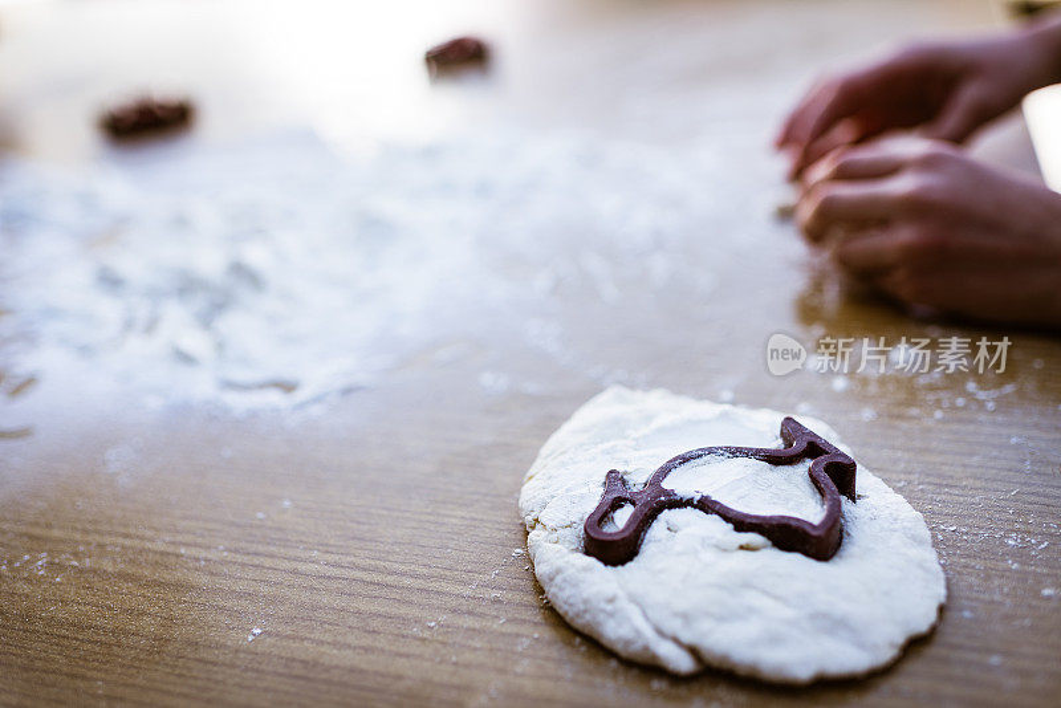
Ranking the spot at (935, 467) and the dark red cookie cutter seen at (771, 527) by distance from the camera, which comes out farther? Farther: the spot at (935, 467)
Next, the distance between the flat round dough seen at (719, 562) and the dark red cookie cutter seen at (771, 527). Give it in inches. approx 0.7 in
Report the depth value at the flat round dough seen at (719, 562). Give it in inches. Approximately 12.3 in.
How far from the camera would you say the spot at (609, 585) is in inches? The spot at (609, 585) sits about 12.3 in away.
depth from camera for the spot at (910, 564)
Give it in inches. Around 12.4 in.
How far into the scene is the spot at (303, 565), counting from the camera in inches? 13.8 in, roughly.
